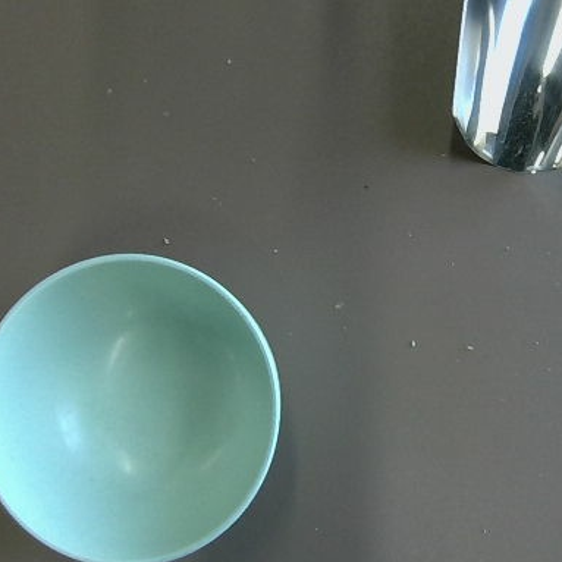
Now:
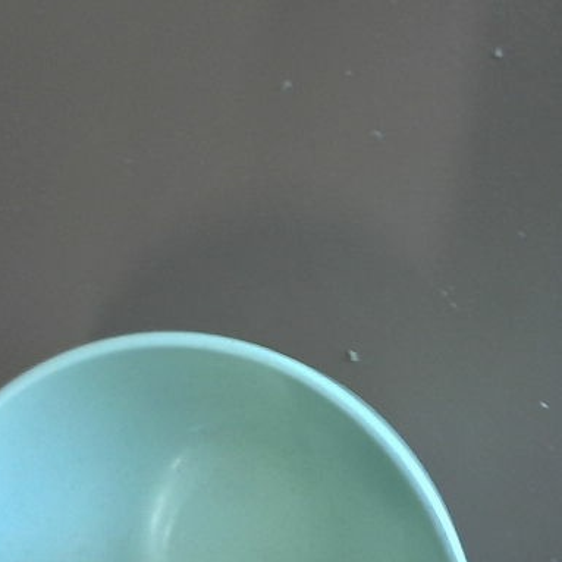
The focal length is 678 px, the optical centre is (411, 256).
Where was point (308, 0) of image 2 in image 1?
[116, 39]
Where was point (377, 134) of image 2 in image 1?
[166, 112]
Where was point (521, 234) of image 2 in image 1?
[253, 158]
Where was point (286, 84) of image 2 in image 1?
[109, 88]
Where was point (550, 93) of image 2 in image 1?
[260, 79]
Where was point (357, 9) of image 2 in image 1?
[146, 42]
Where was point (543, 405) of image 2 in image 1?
[276, 250]
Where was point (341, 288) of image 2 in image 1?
[155, 202]
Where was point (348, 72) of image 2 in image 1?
[145, 78]
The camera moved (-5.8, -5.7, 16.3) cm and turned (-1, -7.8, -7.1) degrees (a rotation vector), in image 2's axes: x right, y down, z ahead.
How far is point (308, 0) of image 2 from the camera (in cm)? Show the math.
In image 1: (116, 39)
Lens distortion: small
Without the rotation = (116, 39) rotated by (1, 7.8, 7.1) degrees = (247, 8)
Disparity in x = 247 - 308 = -61 px
Pixels from centre = 247 - 411 = -164 px
Depth = (focal length * move right - pixels from centre * move ahead) / disparity = (678 * (-5.8) - (-164) * 16.3) / (-61) = (-3932.4 - (-2673.2)) / (-61) = -1259.2 / (-61) = 20.6 cm
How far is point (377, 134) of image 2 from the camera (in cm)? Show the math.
In image 1: (166, 112)
Lens distortion: small
Without the rotation = (166, 112) rotated by (1, 7.8, 7.1) degrees = (284, 82)
Disparity in x = 284 - 377 = -93 px
Pixels from centre = 284 - 411 = -127 px
Depth = (focal length * move right - pixels from centre * move ahead) / disparity = (678 * (-5.8) - (-127) * 16.3) / (-93) = (-3932.4 - (-2070.1)) / (-93) = -1862.3 / (-93) = 20.0 cm
